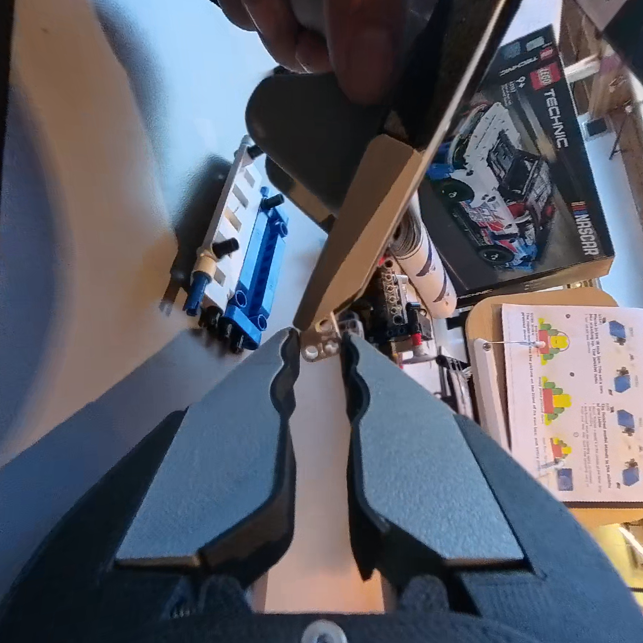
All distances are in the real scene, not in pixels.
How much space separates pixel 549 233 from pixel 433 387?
32.8cm

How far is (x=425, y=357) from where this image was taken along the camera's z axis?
0.256 metres

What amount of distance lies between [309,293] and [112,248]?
6.3cm

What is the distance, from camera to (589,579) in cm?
5.6

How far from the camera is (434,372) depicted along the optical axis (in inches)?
22.66

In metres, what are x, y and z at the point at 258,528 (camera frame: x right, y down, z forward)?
(-0.011, 0.036, 0.064)

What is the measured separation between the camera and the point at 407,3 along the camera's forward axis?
126 millimetres

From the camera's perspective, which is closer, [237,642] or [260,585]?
[237,642]

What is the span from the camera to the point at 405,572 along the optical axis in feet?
0.206

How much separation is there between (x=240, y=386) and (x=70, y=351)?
0.155ft

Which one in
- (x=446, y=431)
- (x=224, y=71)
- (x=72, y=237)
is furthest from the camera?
(x=224, y=71)

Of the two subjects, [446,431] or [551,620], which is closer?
[551,620]

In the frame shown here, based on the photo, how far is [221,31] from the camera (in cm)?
22.6

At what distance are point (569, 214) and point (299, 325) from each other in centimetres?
65.7

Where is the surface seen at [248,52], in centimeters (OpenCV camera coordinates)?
(-4.2, -15.0, 24.9)

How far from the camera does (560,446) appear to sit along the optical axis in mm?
540

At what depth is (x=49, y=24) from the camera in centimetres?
13.0

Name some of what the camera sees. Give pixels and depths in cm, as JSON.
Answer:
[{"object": "instruction sheet", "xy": [625, 402], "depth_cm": 56.4}]
